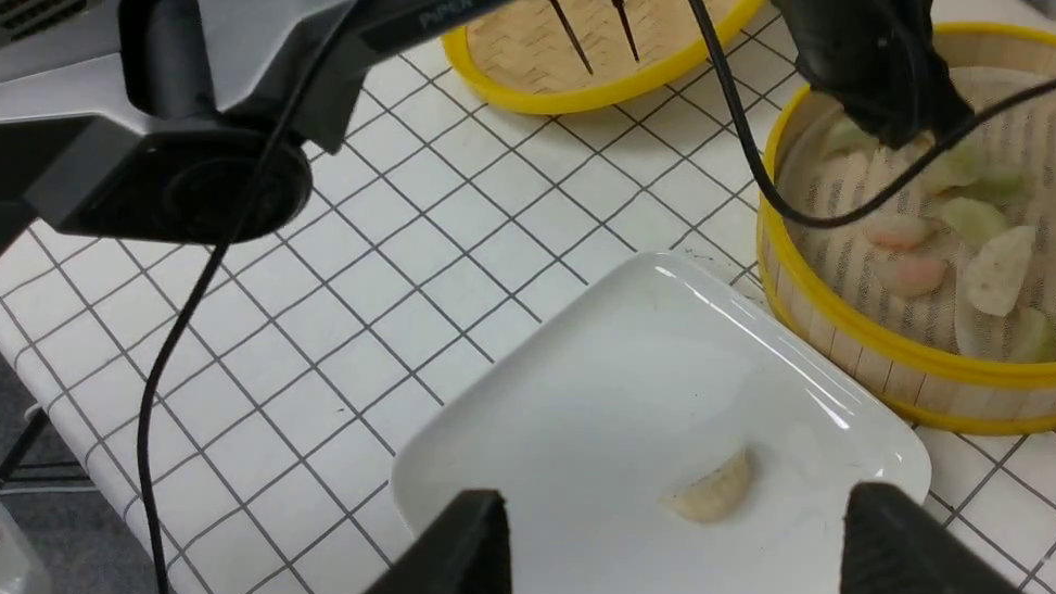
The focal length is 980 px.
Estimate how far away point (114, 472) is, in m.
0.596
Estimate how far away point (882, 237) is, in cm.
60.1
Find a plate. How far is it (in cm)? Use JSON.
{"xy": [597, 384], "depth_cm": 60.0}
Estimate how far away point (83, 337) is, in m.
0.649
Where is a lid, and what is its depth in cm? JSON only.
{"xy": [570, 63], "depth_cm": 71.4}
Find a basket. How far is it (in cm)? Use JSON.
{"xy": [1009, 374], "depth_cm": 51.5}
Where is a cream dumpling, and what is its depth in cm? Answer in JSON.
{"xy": [711, 488], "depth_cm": 55.1}
